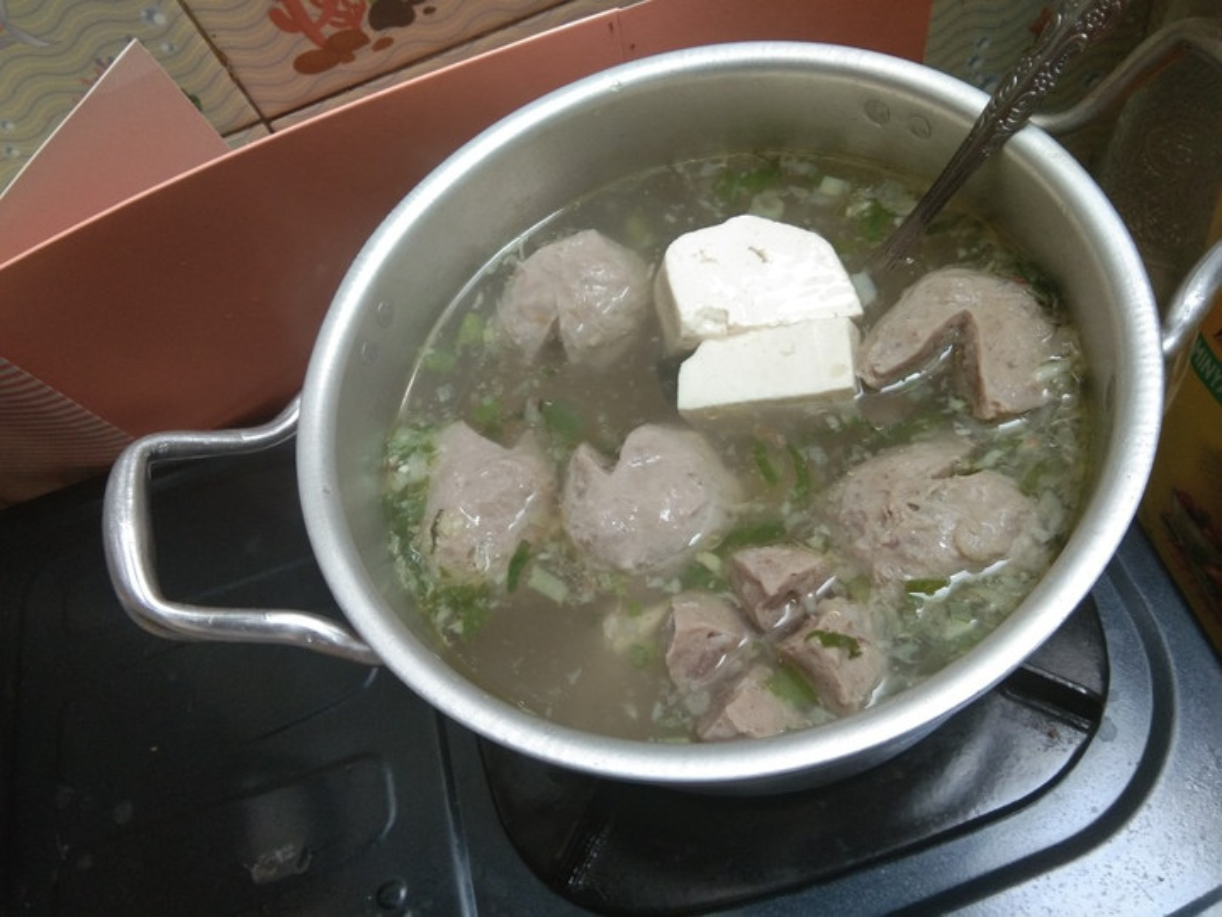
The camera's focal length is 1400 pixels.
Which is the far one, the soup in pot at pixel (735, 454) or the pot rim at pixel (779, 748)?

the soup in pot

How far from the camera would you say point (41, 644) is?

about 49.3 cm

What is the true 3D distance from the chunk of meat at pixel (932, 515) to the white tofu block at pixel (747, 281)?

about 9.8 cm

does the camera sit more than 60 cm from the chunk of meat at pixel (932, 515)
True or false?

false

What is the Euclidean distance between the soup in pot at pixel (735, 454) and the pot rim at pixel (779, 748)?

about 12.1 cm

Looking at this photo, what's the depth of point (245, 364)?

about 49.9 cm

